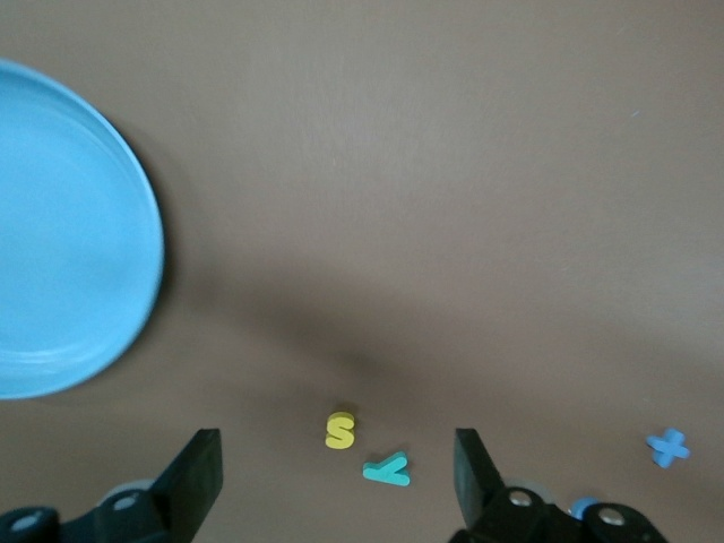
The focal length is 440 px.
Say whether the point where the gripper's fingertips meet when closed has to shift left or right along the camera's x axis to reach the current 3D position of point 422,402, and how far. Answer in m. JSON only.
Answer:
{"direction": "right", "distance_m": 0.052}

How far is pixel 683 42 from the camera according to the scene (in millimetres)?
287

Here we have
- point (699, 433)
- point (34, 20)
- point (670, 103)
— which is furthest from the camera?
point (699, 433)

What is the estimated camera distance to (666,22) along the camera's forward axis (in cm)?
28.4

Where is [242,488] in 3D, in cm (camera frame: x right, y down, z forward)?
(-9.0, 15.5, 31.9)

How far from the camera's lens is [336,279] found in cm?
29.8

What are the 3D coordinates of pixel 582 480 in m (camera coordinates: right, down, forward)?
(0.167, 0.157, 0.335)

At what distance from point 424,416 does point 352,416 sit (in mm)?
53

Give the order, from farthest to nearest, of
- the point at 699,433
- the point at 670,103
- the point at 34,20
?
the point at 699,433 > the point at 670,103 > the point at 34,20

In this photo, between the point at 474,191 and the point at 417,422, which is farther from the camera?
the point at 417,422

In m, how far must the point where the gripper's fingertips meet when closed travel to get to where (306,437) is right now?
0.164

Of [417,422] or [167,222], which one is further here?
[417,422]

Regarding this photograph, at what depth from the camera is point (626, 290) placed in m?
0.312

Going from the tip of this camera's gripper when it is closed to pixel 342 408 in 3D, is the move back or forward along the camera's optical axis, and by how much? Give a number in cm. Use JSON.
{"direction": "forward", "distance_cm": 15.0}

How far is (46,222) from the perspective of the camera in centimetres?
27.5

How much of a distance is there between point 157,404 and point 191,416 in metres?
0.025

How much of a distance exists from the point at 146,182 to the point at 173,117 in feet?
0.162

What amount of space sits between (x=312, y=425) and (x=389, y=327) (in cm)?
9.1

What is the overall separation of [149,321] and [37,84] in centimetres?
15.3

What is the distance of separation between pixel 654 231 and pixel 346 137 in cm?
22.5

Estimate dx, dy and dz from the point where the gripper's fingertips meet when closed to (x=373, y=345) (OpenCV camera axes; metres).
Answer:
(0.016, -0.014, 0.143)

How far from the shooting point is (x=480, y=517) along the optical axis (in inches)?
4.31

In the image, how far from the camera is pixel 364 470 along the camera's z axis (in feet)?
1.047

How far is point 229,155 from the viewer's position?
0.921ft

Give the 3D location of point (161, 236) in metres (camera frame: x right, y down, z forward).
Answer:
(-0.123, -0.024, 0.262)

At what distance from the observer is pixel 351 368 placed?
0.309m

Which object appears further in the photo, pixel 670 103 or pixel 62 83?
pixel 670 103
